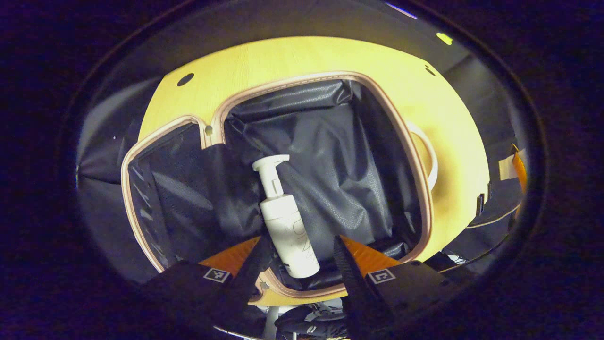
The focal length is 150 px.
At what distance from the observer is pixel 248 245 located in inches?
4.54

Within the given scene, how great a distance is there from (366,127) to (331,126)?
5.4cm

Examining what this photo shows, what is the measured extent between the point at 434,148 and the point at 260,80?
419mm

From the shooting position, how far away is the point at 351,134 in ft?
0.71

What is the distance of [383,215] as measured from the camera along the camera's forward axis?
204 mm

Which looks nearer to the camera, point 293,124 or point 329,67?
point 293,124

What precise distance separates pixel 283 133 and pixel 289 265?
0.653 feet

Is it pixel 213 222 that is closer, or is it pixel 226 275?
pixel 226 275

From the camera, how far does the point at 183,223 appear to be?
0.14m

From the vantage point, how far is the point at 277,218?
0.16 meters

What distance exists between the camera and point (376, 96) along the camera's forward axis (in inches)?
6.42

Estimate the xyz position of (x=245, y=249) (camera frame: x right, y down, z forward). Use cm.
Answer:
(-5.1, 7.3, 10.8)

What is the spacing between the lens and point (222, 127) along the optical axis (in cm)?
16.4

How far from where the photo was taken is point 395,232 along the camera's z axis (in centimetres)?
19.4

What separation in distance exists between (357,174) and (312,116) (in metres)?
0.12

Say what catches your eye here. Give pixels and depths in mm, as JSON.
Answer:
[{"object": "white pump bottle", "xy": [285, 227], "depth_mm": 160}, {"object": "suitcase", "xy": [427, 203], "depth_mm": 141}]

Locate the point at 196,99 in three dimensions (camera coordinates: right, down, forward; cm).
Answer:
(-24.2, -18.4, 23.4)
